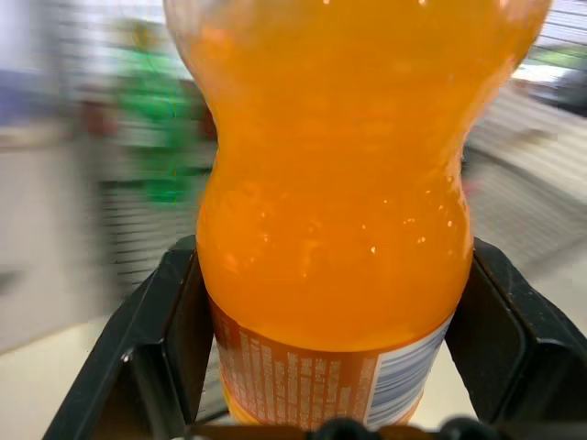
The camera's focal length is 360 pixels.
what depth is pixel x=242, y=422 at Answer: Approximately 3 inches.
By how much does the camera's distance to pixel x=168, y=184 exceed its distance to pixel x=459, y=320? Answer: Approximately 10 inches.
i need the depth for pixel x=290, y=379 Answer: Approximately 3 inches.
